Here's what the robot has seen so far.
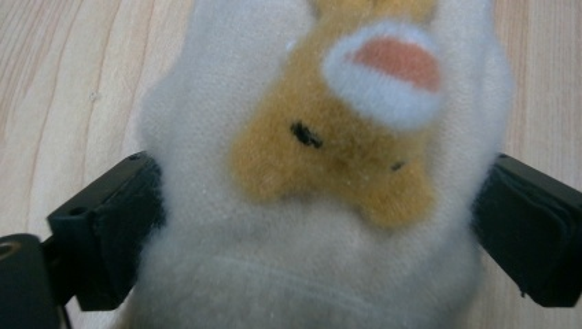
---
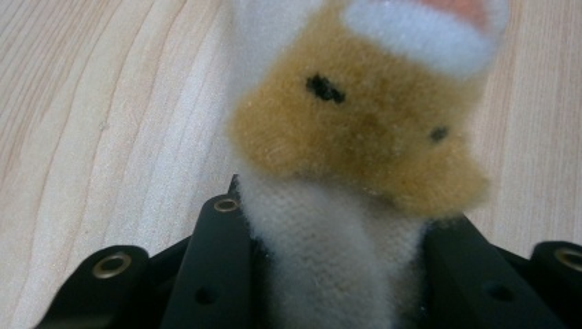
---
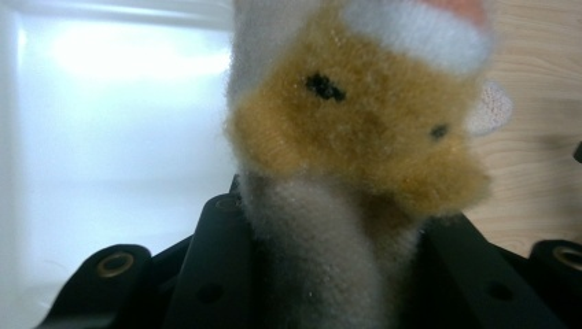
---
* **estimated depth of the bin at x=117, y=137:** 23 centimeters
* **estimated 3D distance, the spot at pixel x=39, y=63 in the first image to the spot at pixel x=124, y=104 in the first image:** 4 centimeters
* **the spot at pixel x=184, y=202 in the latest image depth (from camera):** 24 centimeters
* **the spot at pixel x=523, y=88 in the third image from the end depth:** 11 centimeters
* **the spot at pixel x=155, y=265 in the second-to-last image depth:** 7 centimeters
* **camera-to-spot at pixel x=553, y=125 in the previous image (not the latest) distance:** 12 centimeters
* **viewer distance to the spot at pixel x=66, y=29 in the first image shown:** 11 centimeters
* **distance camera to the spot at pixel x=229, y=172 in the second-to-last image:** 11 centimeters
